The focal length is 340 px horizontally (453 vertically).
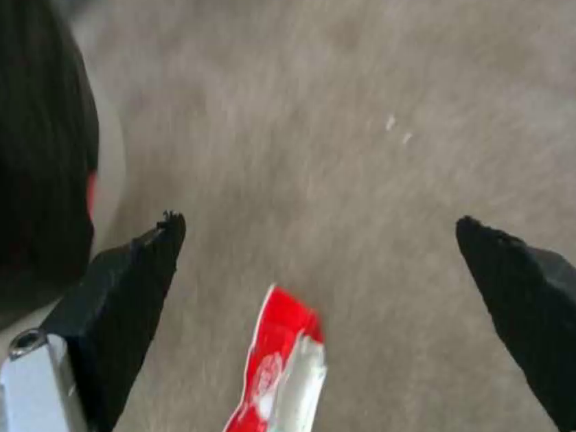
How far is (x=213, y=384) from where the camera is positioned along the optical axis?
1.189 feet

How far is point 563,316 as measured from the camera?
78mm

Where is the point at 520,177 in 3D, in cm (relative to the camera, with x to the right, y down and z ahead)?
(28.2, -3.5, 39.8)

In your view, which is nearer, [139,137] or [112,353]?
[112,353]

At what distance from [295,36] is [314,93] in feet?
0.313

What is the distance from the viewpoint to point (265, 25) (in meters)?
0.547

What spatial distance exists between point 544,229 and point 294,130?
31.6cm

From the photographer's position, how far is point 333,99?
47.7cm

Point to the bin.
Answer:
(20, 150)

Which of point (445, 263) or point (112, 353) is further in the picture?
point (445, 263)

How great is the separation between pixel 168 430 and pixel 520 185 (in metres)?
0.455

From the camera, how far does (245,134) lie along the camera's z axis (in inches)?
18.71

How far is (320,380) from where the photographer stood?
1.092 ft

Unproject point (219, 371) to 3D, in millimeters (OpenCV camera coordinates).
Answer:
(-75, 129, 366)

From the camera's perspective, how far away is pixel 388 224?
0.400m

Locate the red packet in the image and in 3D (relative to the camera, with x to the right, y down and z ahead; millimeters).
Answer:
(277, 380), at (-10, 121, 323)

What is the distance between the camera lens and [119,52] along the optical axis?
1.867 feet

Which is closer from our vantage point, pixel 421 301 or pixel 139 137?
pixel 421 301

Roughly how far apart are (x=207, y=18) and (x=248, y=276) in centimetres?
35.9
